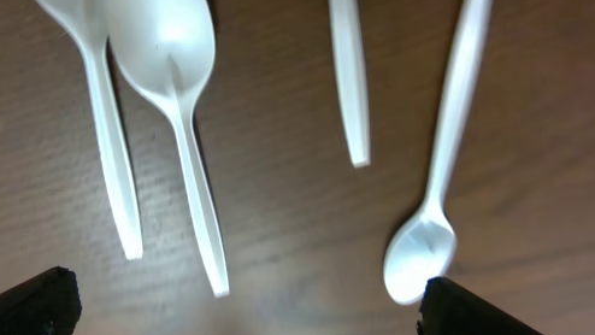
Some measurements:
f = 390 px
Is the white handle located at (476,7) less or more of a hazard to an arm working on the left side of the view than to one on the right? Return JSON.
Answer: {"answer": "less"}
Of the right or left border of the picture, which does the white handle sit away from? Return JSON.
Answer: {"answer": "left"}
